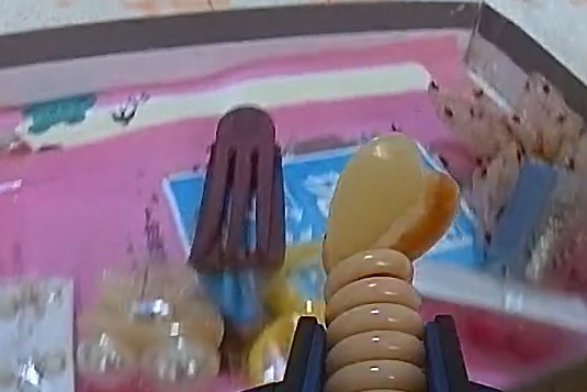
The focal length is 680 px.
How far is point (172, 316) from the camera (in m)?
0.191
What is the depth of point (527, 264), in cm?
24.7
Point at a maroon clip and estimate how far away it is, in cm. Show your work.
Position in the image: (240, 228)
Edge pixels: (204, 188), (282, 188)
Span in pixels = 282 − 204 = 78 px
True span ≈ 3.0 cm
Distance = focal length × true span ÷ span in pixels = 680 × 3.0 ÷ 78 = 26.2 cm
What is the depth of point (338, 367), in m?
0.110
